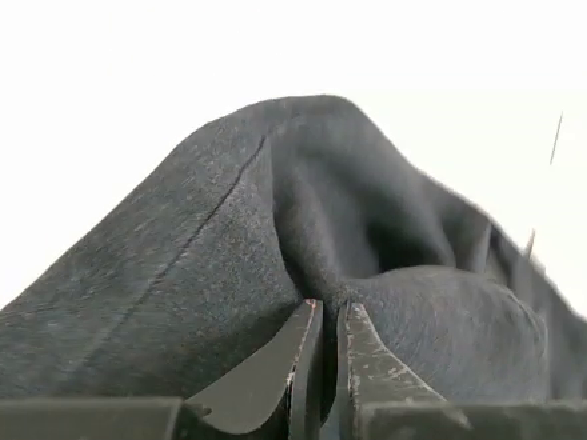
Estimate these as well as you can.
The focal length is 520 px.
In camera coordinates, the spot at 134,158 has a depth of 11.1 inches.
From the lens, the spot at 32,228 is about 9.8 inches away.
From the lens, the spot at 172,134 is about 11.7 inches away.
